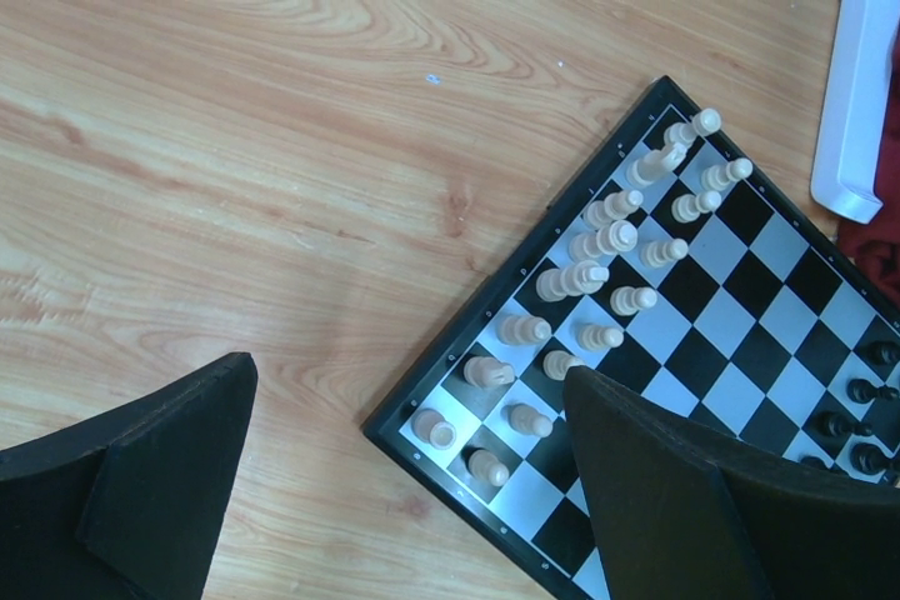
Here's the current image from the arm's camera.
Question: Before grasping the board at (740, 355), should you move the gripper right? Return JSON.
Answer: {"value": true}

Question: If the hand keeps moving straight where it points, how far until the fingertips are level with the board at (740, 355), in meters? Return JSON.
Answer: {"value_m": 0.106}

